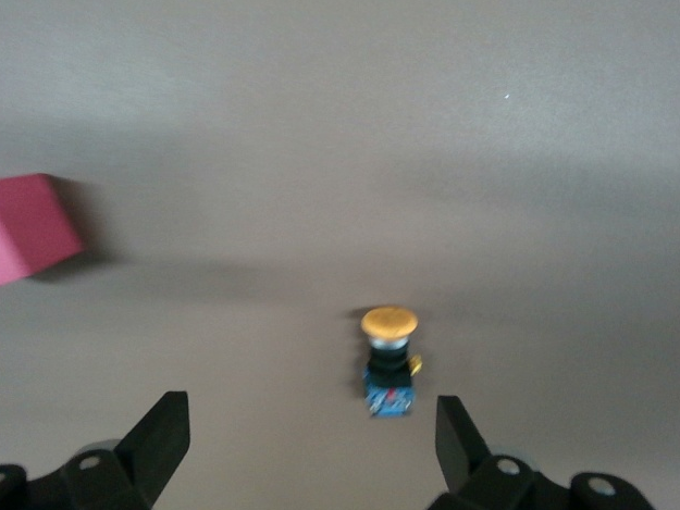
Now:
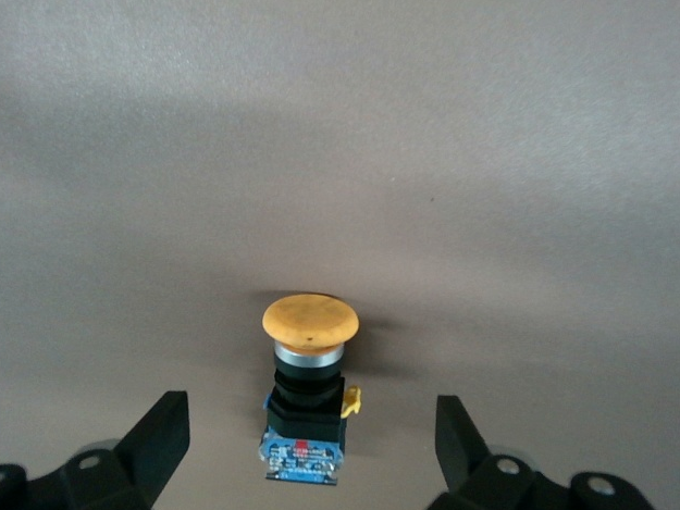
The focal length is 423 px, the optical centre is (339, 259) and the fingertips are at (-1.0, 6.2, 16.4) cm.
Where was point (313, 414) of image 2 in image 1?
[395, 374]
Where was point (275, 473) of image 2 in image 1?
[375, 413]
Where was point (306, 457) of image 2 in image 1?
[393, 399]
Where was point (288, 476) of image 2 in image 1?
[383, 414]
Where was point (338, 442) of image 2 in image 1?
[412, 387]
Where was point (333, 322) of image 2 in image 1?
[401, 323]
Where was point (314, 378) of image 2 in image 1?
[392, 355]
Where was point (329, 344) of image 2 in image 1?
[399, 335]
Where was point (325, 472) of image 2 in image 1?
[404, 409]
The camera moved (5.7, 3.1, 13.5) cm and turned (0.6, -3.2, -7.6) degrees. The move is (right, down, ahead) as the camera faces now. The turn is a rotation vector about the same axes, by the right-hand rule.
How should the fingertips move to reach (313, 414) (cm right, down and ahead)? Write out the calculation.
Match in image 1: (395, 374)
Lens distortion: small
Without the rotation = (395, 374) rotated by (-0.6, 3.2, 7.6) degrees = (403, 388)
Parallax in x = 403 - 313 = 90 px
Pixels from centre = 403 - 339 = 64 px
Depth = (focal length * move right - pixels from centre * move ahead) / parallax = (423 * 5.7 - 64 * 13.5) / 90 = (2411.1 - 864) / 90 = 1547.1 / 90 = 17.2 cm
Right of the camera = (x - centre x) * depth / focal length = (313 - 339) * 17.2 / 423 = -1.1 cm
Down from the camera = (y - centre y) * depth / focal length = (414 - 259) * 17.2 / 423 = 6.3 cm
From the fingertips = (right, down, depth) - fingertips = (-1.1, 6.3, 17.2) - (-1.0, 6.2, 16.4) = (-0.1, 0.1, 0.8) cm
Would the fingertips close on that exact spot? maybe
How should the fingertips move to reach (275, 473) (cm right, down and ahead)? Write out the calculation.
Match in image 1: (375, 413)
Lens distortion: small
Without the rotation = (375, 413) rotated by (-0.6, 3.2, 7.6) degrees = (378, 424)
Parallax in x = 378 - 275 = 103 px
Pixels from centre = 378 - 339 = 39 px
Depth = (focal length * move right - pixels from centre * move ahead) / parallax = (423 * 5.7 - 39 * 13.5) / 103 = (2411.1 - 526.5) / 103 = 1884.6 / 103 = 18.3 cm
Right of the camera = (x - centre x) * depth / focal length = (275 - 339) * 18.3 / 423 = -2.8 cm
Down from the camera = (y - centre y) * depth / focal length = (473 - 259) * 18.3 / 423 = 9.3 cm
From the fingertips = (right, down, depth) - fingertips = (-2.8, 9.3, 18.3) - (-1.0, 6.2, 16.4) = (-1.8, 3.1, 1.9) cm
Would the fingertips close on that exact spot? no
